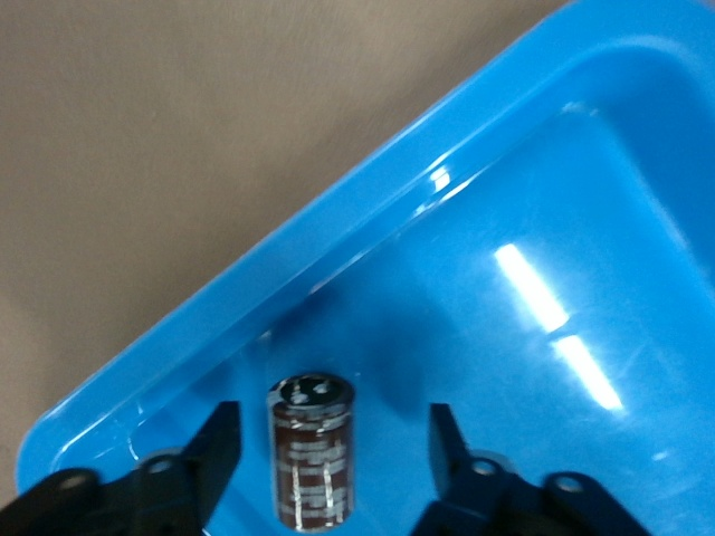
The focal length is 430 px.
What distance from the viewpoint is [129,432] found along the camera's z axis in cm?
16.2

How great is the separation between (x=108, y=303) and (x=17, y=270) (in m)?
0.036

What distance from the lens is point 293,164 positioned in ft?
0.485

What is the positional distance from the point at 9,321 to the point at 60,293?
0.025 metres

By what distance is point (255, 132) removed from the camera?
0.146 meters

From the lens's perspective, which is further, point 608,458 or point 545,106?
point 608,458

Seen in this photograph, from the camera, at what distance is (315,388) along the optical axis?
0.139m

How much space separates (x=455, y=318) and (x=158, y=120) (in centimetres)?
12.3

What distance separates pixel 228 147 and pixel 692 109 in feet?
0.459

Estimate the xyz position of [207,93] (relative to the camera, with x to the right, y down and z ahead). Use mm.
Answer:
(-52, -60, 144)

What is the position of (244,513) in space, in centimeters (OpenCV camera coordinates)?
(-4.6, 9.6, 17.1)

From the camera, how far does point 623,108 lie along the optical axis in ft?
0.429

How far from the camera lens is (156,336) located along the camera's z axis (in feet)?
0.420

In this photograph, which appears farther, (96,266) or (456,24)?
(96,266)

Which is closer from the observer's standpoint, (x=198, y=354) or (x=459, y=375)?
(x=198, y=354)

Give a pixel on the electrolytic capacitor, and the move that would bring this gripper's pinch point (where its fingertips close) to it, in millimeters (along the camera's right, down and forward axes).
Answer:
[313, 451], offset (-4, -9, -35)

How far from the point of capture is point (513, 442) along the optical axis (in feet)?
0.521

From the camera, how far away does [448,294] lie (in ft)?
0.487
